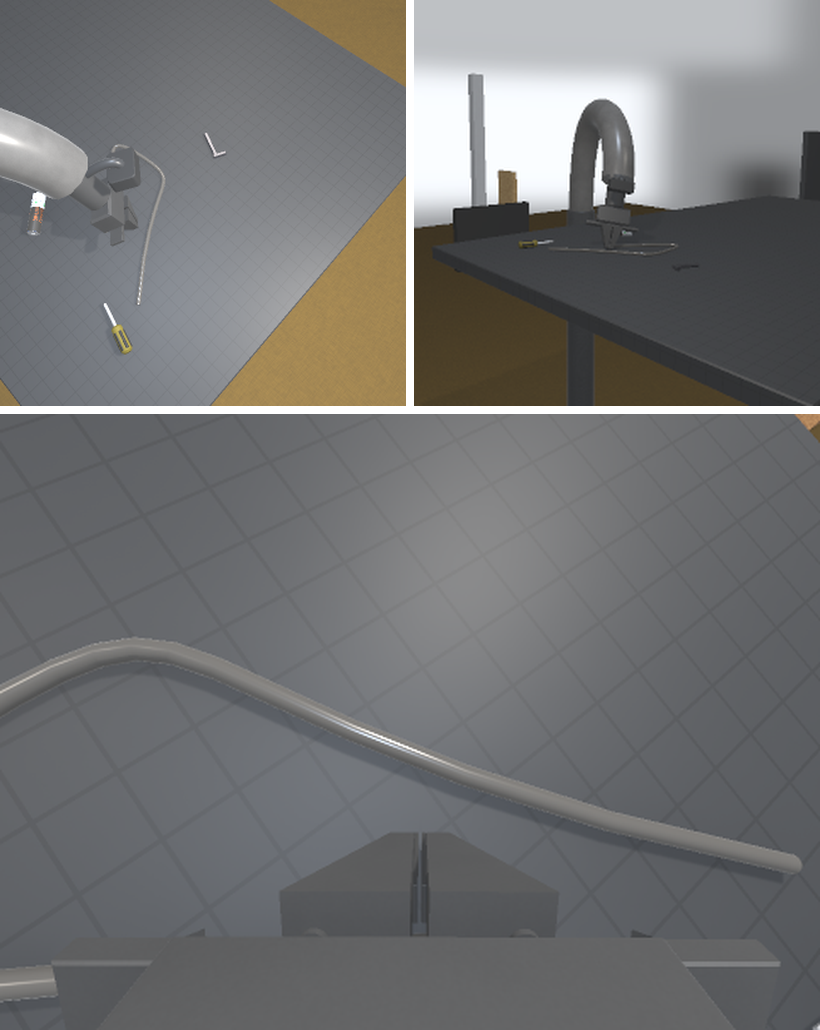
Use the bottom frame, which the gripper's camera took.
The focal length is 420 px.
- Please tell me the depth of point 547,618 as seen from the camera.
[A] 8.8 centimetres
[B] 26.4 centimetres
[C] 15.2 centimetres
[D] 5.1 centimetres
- C
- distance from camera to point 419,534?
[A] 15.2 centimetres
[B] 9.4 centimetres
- A
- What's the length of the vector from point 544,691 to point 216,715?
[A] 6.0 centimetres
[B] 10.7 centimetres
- B
